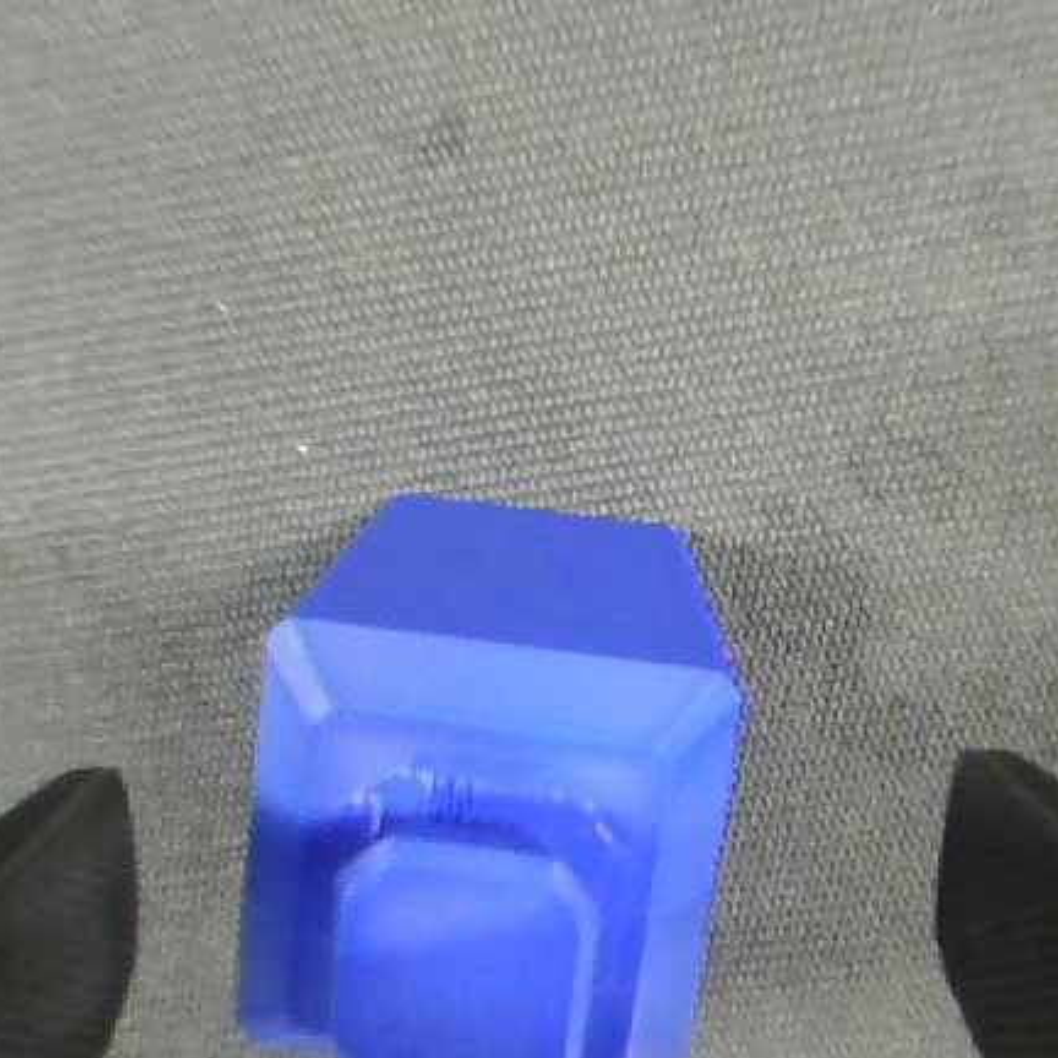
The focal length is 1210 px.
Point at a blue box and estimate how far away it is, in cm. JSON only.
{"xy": [498, 728], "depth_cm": 11.9}
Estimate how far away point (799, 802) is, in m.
0.20
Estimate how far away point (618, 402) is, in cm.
18.8
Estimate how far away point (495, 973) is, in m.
0.11
